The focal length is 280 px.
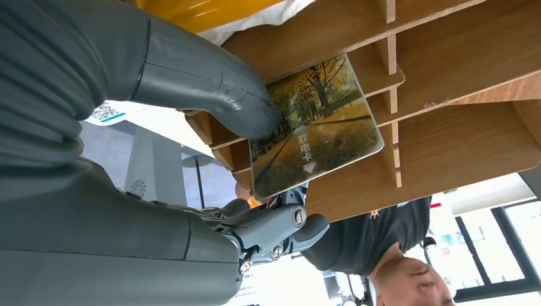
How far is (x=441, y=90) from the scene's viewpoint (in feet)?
0.458

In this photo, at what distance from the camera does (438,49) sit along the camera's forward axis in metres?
0.147

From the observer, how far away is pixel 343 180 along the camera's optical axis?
0.231 metres

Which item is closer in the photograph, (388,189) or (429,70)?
(429,70)

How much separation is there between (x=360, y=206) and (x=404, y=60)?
11.6 cm

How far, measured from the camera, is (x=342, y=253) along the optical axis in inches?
26.22

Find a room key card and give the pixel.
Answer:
(315, 124)

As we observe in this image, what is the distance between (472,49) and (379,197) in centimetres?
11.8

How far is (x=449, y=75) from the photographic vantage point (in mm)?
140

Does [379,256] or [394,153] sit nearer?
[394,153]

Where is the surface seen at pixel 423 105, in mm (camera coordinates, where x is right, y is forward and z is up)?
(79, 140, 26)

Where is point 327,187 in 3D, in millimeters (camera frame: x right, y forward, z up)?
(49, 234, -26)

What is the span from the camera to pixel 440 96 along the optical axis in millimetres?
139

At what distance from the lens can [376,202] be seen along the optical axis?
0.216m

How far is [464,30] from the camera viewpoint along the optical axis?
14.4 cm

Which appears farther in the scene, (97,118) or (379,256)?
(379,256)

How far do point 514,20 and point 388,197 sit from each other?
13.0 cm

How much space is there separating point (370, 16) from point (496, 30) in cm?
7.8
